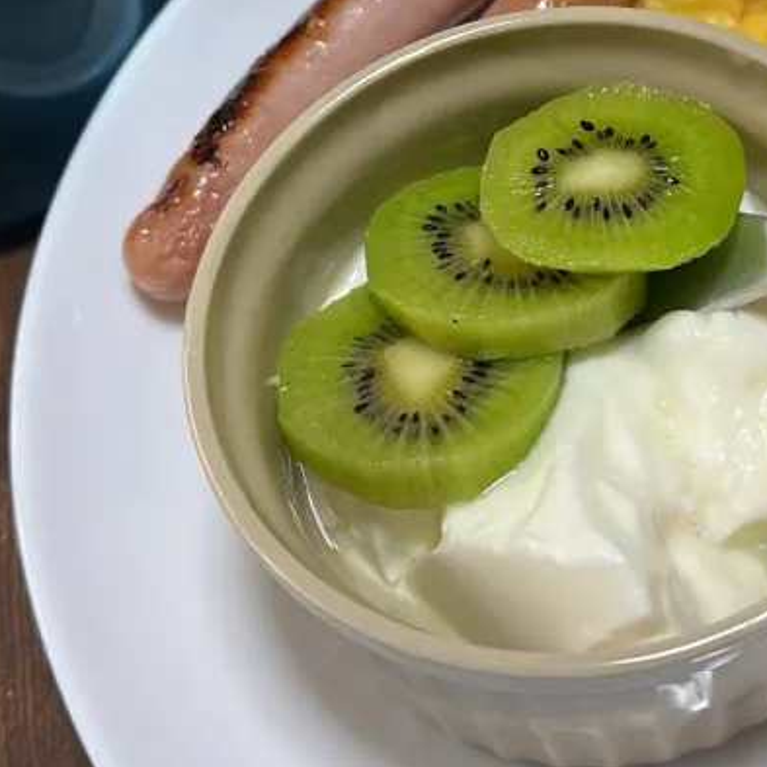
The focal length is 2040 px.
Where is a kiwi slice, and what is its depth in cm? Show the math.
Pixel: (404, 408)
Edges: (276, 381), (539, 436)
Size in pixels = sqrt((539 - 276)**2 + (436 - 381)**2) = 269 px
True size ~ 3.5 cm
Depth = focal length * true size / size in pixels = 2040 * 3.5 / 269 = 26.5 cm
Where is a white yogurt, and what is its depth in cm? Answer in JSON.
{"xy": [641, 488], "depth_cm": 25.7}
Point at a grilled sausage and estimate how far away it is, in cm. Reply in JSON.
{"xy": [344, 43], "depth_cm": 32.4}
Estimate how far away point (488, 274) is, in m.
0.277
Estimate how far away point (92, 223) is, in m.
0.324
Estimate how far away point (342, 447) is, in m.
0.266
